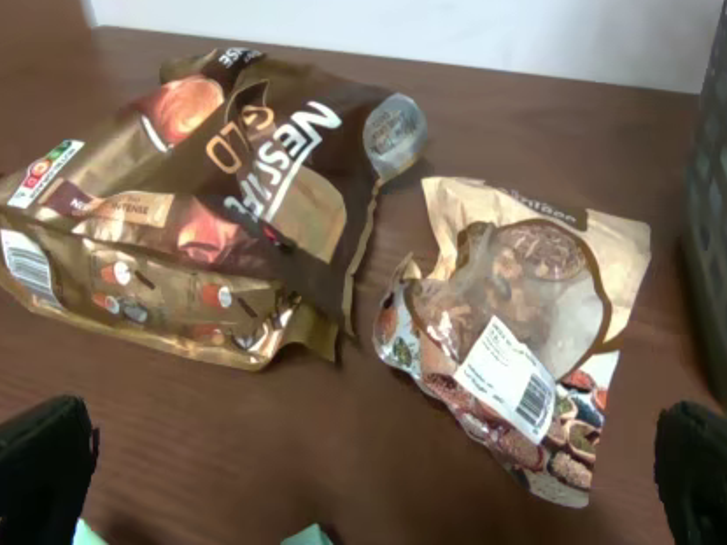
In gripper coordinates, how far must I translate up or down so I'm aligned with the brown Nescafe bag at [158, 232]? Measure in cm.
down by 4.8 cm
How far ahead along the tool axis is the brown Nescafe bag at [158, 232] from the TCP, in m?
0.172 m
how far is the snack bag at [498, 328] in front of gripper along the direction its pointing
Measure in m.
0.157 m
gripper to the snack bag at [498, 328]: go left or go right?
right
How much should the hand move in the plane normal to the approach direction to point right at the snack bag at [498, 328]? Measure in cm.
right by 6.1 cm; down by 9.2 cm
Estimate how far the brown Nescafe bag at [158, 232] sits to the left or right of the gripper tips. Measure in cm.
left by 10.3 cm
